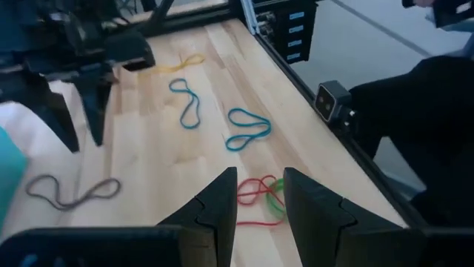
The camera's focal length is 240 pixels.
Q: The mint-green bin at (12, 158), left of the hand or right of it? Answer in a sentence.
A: To line up with the mint-green bin at (12, 158), the gripper must shift left.
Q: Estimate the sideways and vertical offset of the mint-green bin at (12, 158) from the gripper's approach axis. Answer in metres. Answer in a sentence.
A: To line the gripper up with the mint-green bin at (12, 158) in its own frame, it should move 0.327 m left and 0.087 m down.
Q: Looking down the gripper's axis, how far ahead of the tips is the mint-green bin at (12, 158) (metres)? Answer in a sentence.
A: Measured along the approach axis, the fingertips are short of the mint-green bin at (12, 158) by 0.202 m.
